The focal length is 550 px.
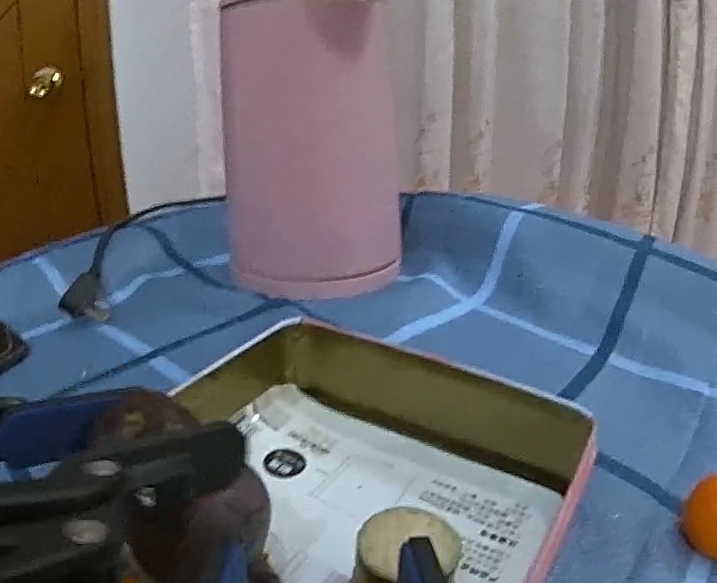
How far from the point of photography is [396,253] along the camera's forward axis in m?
0.433

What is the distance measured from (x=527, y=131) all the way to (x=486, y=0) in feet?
1.044

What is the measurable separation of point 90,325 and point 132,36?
2.660 ft

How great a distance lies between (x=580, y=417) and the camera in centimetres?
19.3

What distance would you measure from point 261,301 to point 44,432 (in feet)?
0.852

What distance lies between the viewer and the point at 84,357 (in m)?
0.312

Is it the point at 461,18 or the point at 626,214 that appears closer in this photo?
the point at 461,18

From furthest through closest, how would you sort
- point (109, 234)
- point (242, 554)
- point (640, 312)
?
point (109, 234) > point (640, 312) > point (242, 554)

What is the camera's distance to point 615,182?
51.25 inches

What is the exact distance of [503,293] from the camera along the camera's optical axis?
0.401 metres

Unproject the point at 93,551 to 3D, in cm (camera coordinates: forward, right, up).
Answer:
(6.9, -4.0, -3.8)

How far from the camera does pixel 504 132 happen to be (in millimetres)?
1190

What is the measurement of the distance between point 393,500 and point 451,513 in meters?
0.024

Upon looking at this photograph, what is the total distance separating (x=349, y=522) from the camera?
0.649ft

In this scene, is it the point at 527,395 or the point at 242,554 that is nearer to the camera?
the point at 242,554

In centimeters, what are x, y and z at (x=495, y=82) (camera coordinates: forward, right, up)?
(115.1, 31.0, 48.5)

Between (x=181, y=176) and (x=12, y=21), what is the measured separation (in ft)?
1.604

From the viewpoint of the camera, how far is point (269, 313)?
14.51 inches

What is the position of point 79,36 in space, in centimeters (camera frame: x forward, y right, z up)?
(88.0, -51.1, 52.7)

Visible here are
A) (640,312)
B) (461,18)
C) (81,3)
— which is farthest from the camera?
(461,18)

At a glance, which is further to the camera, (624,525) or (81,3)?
(81,3)

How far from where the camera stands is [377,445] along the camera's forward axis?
241 millimetres

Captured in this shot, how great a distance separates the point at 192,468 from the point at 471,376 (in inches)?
5.31
